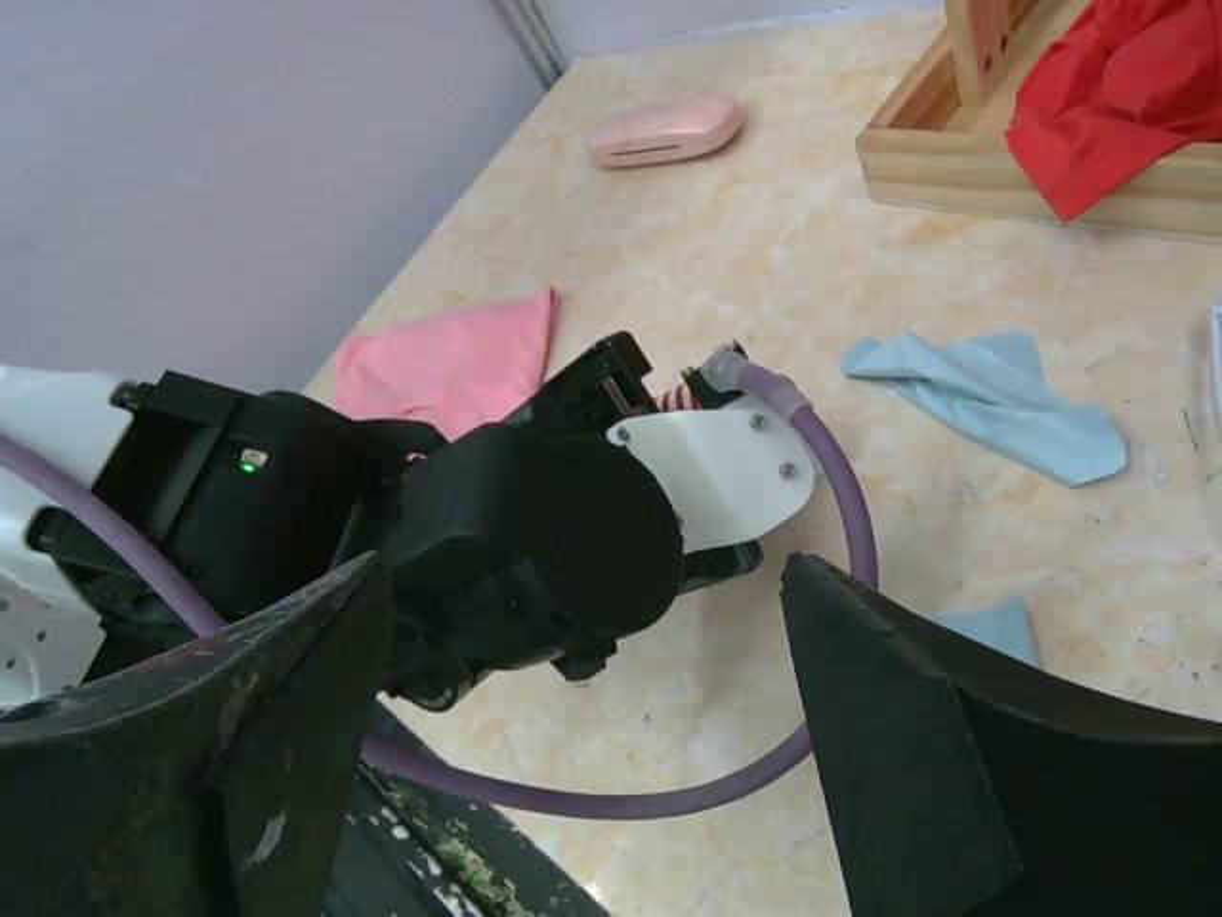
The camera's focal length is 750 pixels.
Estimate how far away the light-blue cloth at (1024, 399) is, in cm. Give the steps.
Real span ≈ 12.8 cm
Edge pixels: (900, 335), (1126, 451)
Span in the image = √((1126 − 900)² + (451 − 335)²) = 254 px
Distance = focal length × real span / span in the image = 750 × 12.8 / 254 = 37.8 cm
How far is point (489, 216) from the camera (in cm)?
79.8
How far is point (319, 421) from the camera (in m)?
0.24
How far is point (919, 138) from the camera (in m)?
0.47
